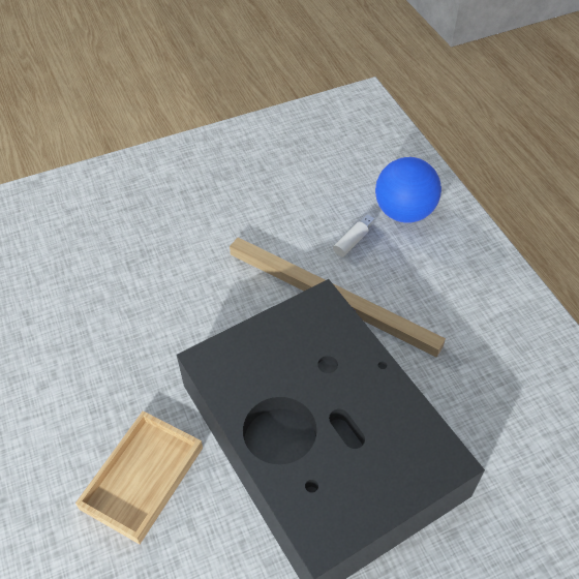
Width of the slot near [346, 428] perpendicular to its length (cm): 1.4 cm
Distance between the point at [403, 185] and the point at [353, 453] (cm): 24.3 cm
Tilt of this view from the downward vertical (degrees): 37°
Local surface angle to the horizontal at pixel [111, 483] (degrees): 0°
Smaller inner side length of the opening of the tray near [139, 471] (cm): 4.4 cm
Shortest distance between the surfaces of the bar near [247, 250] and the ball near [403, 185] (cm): 8.4 cm
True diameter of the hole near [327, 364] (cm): 1.4 cm
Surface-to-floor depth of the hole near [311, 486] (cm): 1.1 cm
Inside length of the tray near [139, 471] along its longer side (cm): 7.1 cm
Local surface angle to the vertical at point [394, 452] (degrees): 90°
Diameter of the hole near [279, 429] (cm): 4.9 cm
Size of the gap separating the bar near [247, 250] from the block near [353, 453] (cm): 0.9 cm
